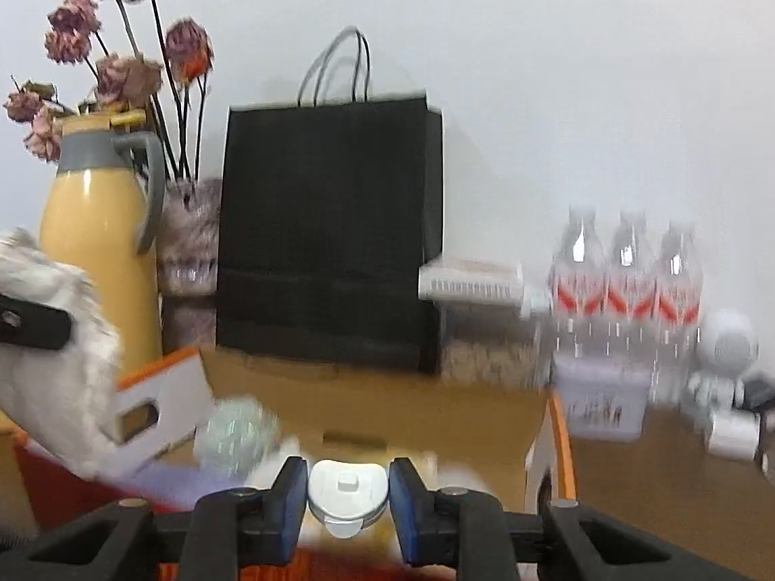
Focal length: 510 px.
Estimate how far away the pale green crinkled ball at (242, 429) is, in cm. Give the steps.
Real size ≈ 6.7 cm
Edges: (214, 475), (260, 403)
Size in the image = √((260 − 214)² + (475 − 403)²) = 85 px
Distance from the camera = focal length × real size ÷ size in the image = 510 × 6.7 ÷ 85 = 40.2 cm
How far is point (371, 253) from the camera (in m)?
0.52
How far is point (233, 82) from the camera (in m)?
0.64
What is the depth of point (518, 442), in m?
0.39
